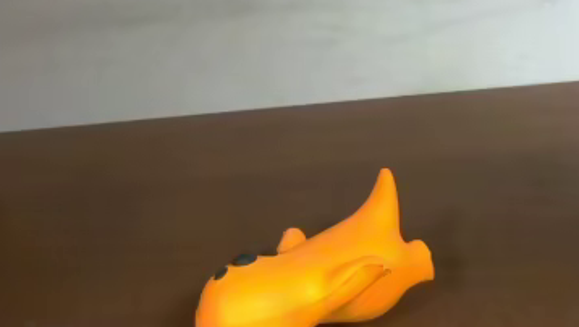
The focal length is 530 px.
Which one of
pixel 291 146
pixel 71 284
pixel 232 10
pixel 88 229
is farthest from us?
pixel 232 10

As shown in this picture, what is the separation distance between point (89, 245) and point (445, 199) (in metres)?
0.298

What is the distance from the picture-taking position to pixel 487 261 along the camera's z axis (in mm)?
349

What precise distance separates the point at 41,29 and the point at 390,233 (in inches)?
20.94

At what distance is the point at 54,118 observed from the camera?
2.319ft

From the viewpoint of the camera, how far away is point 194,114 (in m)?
0.671

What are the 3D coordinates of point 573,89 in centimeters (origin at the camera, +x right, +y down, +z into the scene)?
(31.2, -8.1, 55.2)

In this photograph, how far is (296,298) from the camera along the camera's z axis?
0.275 m

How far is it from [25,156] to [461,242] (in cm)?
52.0

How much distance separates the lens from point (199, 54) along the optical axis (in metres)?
0.631

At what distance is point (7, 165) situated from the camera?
0.627 metres

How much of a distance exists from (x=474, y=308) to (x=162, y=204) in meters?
0.294

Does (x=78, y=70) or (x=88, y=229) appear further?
(x=78, y=70)

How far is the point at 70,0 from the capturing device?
626 mm

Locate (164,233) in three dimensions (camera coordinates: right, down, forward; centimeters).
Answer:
(-10.3, 5.9, 44.8)

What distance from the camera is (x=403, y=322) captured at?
1.036 feet

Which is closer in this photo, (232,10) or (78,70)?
(232,10)

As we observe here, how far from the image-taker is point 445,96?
595 mm

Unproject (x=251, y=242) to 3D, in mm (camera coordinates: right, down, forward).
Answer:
(-29, 62, 416)

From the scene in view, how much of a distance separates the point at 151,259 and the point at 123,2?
33.4 centimetres

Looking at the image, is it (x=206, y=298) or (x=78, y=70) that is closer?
(x=206, y=298)

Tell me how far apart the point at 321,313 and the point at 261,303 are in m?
0.034

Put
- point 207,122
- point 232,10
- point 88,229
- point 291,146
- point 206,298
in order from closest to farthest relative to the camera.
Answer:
1. point 206,298
2. point 88,229
3. point 291,146
4. point 232,10
5. point 207,122
